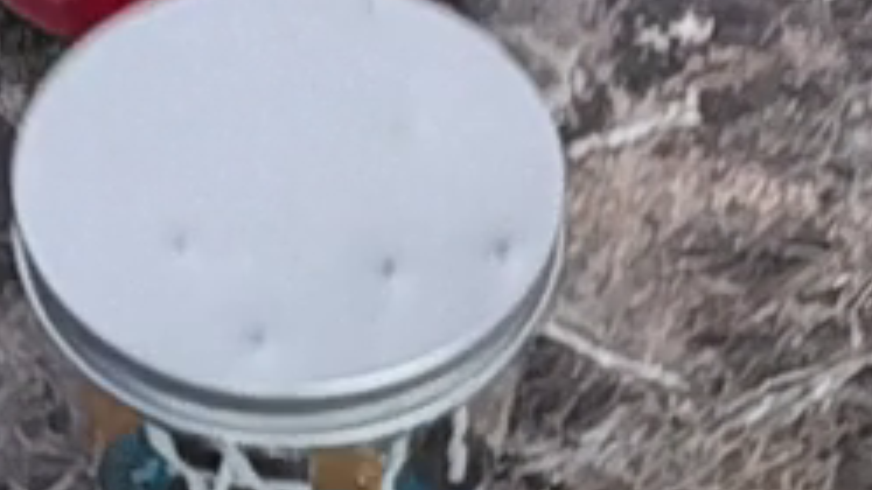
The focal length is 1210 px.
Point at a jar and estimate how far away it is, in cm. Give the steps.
Position in the image: (292, 180)
Edge pixels: (33, 301), (548, 301)
Apparent size = 548 − 33 = 515 px
Real size ≈ 7.3 cm
Depth = focal length × real size / apparent size = 1210 × 7.3 / 515 = 17.2 cm
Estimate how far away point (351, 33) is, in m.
0.20
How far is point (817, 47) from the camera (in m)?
0.34
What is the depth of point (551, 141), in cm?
18.2
